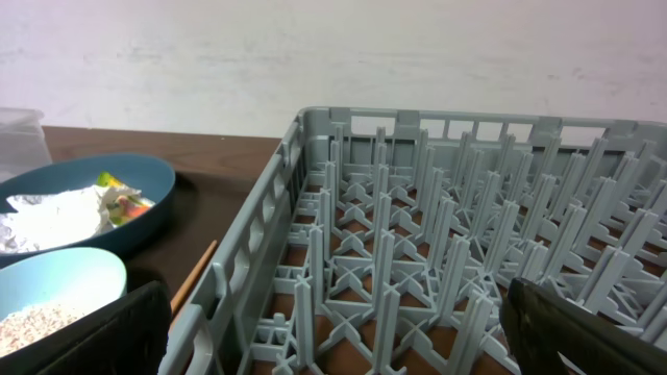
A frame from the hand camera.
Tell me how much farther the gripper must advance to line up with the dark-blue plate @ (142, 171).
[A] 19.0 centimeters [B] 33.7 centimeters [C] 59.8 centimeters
B
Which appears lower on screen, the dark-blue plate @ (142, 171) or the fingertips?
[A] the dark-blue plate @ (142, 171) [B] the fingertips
B
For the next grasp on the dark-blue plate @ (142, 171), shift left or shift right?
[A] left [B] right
A
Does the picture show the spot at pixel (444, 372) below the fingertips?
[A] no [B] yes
B
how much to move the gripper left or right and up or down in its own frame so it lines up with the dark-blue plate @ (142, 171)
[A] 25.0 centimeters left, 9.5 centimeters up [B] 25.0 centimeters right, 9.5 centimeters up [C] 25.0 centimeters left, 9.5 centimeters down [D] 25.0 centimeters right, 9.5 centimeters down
C
